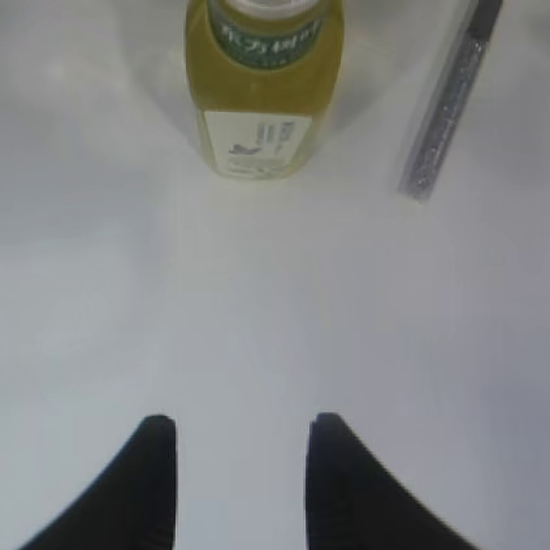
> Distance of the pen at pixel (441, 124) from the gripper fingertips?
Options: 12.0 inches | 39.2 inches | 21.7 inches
12.0 inches
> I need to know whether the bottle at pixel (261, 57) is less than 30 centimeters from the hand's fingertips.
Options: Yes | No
Yes
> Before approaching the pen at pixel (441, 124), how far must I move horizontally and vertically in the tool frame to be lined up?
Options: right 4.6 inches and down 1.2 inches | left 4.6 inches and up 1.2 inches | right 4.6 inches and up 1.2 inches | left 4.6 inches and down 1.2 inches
right 4.6 inches and up 1.2 inches
